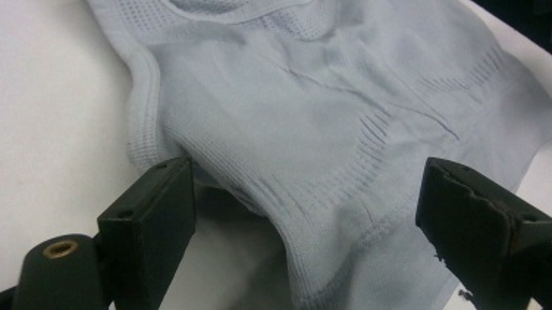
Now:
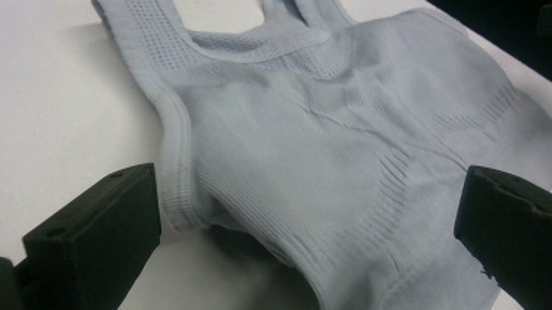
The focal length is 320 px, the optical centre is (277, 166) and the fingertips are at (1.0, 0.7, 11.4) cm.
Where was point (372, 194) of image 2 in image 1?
[349, 151]
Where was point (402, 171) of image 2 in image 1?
[383, 129]
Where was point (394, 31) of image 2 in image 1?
out of view
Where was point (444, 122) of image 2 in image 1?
[428, 84]
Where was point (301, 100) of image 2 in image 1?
[280, 60]
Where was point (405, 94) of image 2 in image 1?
[390, 56]
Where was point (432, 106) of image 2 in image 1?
[417, 68]
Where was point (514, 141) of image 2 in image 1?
[500, 103]
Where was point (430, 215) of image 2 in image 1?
[409, 171]
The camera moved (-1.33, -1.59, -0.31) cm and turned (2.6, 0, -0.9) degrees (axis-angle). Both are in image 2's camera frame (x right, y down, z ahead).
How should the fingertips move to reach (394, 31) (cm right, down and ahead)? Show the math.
In image 1: out of view, so can't triangulate
Depth ~ 25.8 cm
Right of the camera = (x - centre x) * depth / focal length = (394 - 277) * 25.8 / 320 = 9.4 cm
Down from the camera = (y - centre y) * depth / focal length = (31 - 166) * 25.8 / 320 = -10.9 cm
From the fingertips = (right, down, depth) - fingertips = (9.4, -10.9, 25.8) - (1.0, 0.7, 11.4) = (8.4, -11.6, 14.4) cm
Between the fingers? no
